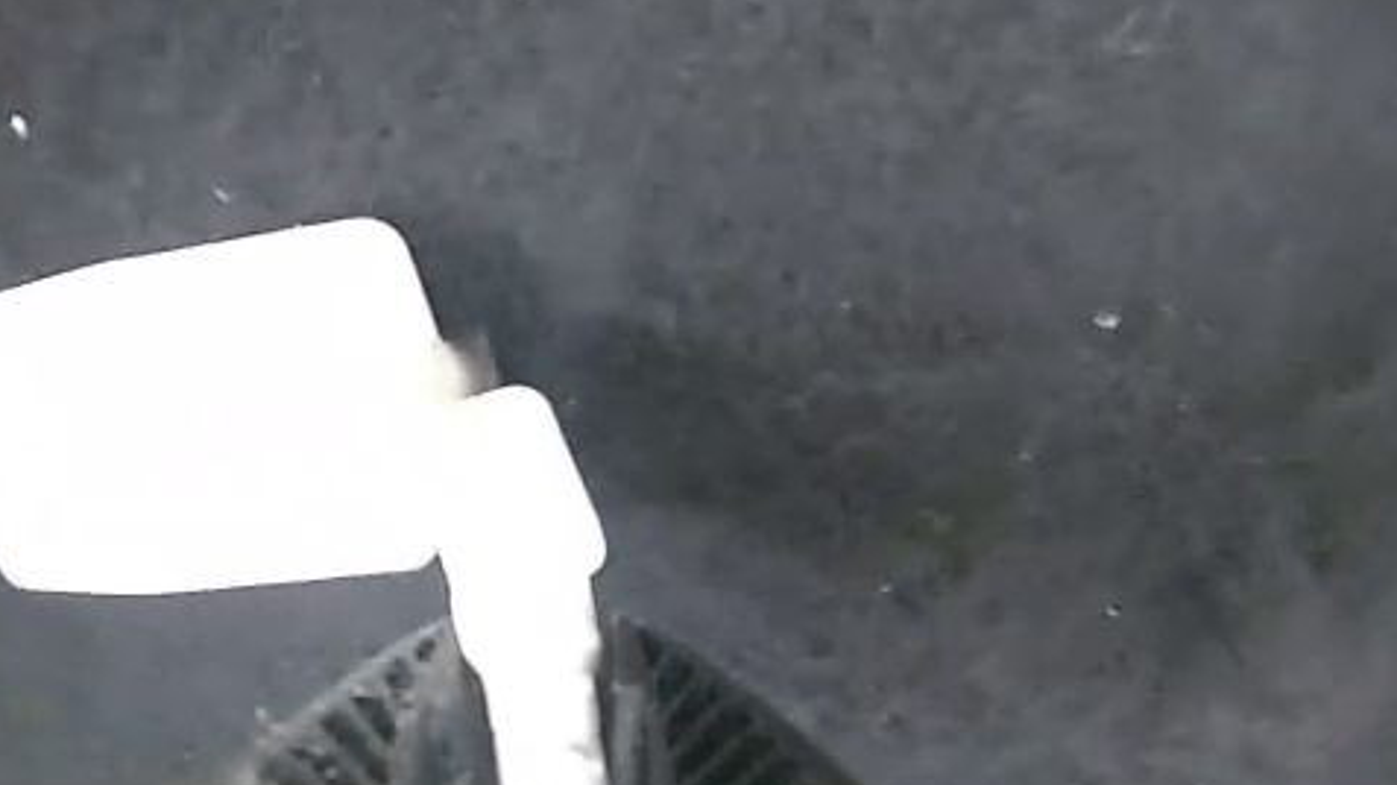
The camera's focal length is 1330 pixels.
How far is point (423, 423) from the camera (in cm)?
12.5
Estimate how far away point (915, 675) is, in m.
0.155
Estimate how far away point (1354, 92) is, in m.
0.110
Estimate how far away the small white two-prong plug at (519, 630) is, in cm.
12.0
